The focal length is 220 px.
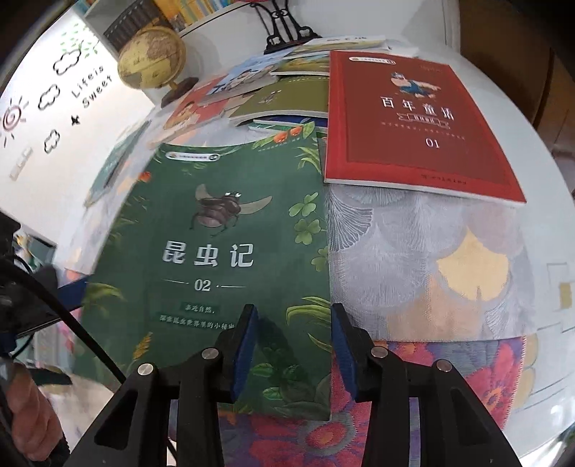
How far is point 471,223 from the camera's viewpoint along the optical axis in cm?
10.2

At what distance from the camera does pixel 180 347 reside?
110 millimetres

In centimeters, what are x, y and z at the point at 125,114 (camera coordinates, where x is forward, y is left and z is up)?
(59.2, 68.2, 58.5)

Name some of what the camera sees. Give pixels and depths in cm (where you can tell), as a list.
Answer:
- black metal bookstand (287, 25)
- red book (413, 121): 12.3 cm
- globe (151, 59)

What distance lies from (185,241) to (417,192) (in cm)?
15.2

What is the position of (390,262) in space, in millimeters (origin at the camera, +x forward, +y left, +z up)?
(112, -54, -4)

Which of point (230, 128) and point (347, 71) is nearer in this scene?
point (347, 71)

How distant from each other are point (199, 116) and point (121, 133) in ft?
2.370

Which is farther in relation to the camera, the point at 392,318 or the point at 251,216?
the point at 251,216

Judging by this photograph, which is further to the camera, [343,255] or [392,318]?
[343,255]

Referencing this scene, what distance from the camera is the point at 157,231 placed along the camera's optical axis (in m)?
0.137

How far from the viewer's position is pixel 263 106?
186 millimetres

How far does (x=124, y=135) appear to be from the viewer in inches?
21.12

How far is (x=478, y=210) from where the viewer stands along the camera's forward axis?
10.2cm

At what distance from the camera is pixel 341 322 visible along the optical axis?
9.3 cm

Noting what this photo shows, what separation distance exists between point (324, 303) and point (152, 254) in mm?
116

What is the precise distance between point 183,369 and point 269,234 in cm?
8.7

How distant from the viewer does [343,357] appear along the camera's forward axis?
0.082 m
